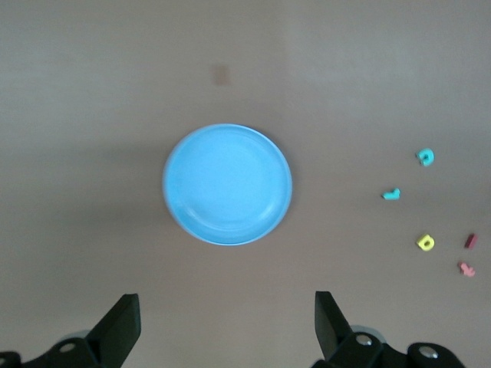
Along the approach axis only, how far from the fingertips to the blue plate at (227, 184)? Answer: 329 millimeters
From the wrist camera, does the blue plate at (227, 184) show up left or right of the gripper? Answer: left
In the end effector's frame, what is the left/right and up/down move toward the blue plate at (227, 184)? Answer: left 24 millimeters, then up 38 millimeters
